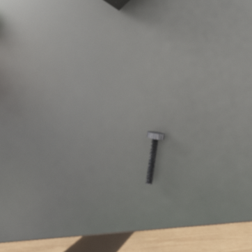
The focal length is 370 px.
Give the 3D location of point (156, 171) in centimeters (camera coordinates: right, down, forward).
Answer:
(2.5, 3.8, 30.7)

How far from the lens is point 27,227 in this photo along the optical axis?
1.155 feet

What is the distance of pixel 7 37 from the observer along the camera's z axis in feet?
1.129

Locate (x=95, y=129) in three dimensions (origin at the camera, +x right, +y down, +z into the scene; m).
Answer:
(-0.026, 0.003, 0.322)

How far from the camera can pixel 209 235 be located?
1.022m

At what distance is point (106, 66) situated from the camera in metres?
0.315

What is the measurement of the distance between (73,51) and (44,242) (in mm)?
1002

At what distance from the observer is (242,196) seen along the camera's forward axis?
286 millimetres

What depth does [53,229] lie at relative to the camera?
0.343 m

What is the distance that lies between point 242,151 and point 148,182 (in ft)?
0.260

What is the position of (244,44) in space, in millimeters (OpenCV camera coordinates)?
(91, -62, 277)

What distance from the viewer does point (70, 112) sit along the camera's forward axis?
329 millimetres

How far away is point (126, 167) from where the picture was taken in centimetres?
31.5

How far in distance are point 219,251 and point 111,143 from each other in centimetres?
82.2

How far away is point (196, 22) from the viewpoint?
288 millimetres
